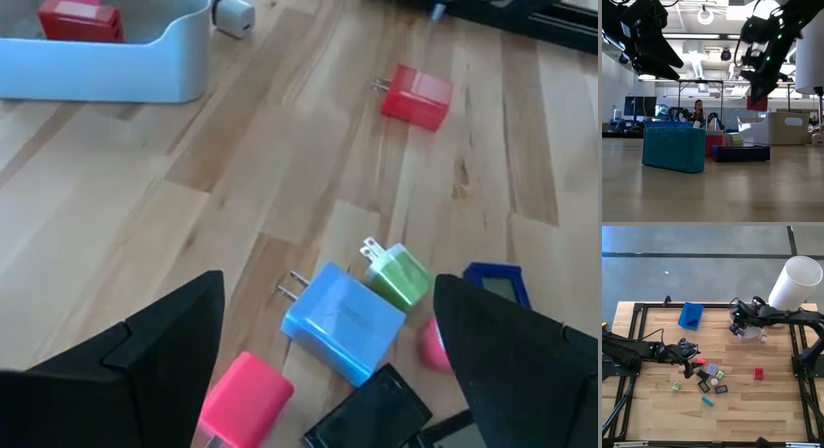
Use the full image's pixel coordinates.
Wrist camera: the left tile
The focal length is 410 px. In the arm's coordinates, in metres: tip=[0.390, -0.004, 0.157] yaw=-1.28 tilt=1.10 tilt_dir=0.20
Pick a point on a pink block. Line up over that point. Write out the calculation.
Pink block: at (247, 392)
Where the gripper would land: (277, 423)
Error right in the image: about -0.016 m
Error up in the image: about 0.011 m
Image right, in the arm's axes = (cos(yaw), sin(yaw)) = (cos(-1.28), sin(-1.28)) = (0.287, -0.958)
Image up, in the arm's axes = (-sin(yaw), cos(yaw)) = (0.958, 0.287)
Move = error right * image right + error up * image up = -0.016 * (0.287, -0.958) + 0.011 * (0.958, 0.287) = (0.006, 0.018) m
New position = tip + move = (0.390, -0.004) + (0.006, 0.018) = (0.396, 0.014) m
Distance to move = sqrt(0.006^2 + 0.018^2) = 0.019 m
Already lined up (within 0.02 m)? 0.019 < 0.02, so yes
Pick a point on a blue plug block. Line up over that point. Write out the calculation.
Blue plug block: at (345, 320)
Where the gripper would land: (277, 423)
Error right in the image: about 0.036 m
Error up in the image: about 0.055 m
Image right, in the arm's axes = (cos(yaw), sin(yaw)) = (cos(-1.28), sin(-1.28)) = (0.287, -0.958)
Image up, in the arm's axes = (-sin(yaw), cos(yaw)) = (0.958, 0.287)
Move = error right * image right + error up * image up = 0.036 * (0.287, -0.958) + 0.055 * (0.958, 0.287) = (0.063, -0.019) m
New position = tip + move = (0.390, -0.004) + (0.063, -0.019) = (0.453, -0.023) m
Distance to move = sqrt(0.063^2 + (-0.019)^2) = 0.066 m
Already lined up (within 0.02 m)? 0.066 >= 0.02, so no
